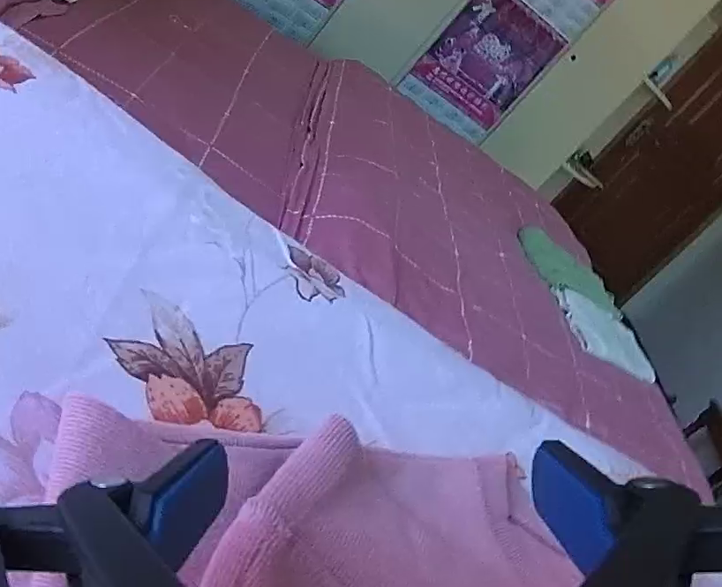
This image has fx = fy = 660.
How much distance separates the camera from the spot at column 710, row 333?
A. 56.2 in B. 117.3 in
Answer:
B. 117.3 in
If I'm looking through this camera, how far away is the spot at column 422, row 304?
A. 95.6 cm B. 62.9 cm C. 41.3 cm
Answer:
A. 95.6 cm
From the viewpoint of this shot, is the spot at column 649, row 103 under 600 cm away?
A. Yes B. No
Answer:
A. Yes
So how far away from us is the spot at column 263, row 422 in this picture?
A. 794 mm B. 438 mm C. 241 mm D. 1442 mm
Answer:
C. 241 mm
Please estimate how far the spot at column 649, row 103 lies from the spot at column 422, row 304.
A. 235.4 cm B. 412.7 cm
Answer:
A. 235.4 cm
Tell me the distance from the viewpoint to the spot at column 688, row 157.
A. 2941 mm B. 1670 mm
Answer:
A. 2941 mm
